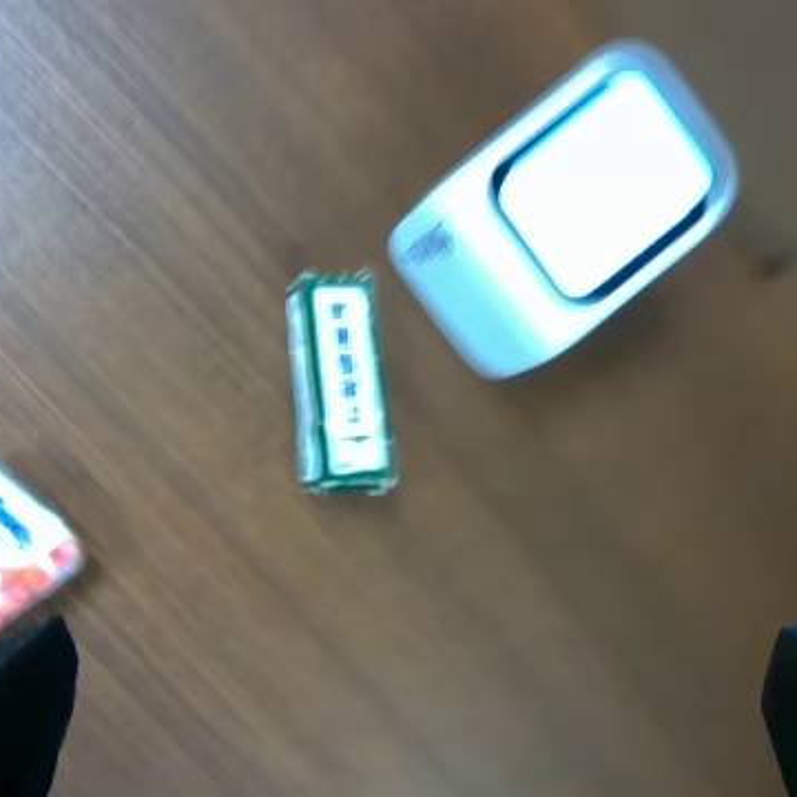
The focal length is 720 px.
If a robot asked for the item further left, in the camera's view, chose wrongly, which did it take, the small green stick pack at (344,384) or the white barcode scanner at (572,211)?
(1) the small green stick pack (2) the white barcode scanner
2
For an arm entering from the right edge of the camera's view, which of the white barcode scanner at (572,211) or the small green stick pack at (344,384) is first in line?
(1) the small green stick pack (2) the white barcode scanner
2
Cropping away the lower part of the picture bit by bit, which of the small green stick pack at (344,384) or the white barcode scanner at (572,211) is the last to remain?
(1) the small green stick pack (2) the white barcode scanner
2
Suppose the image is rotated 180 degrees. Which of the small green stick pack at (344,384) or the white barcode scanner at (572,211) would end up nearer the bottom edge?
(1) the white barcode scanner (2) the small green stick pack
1
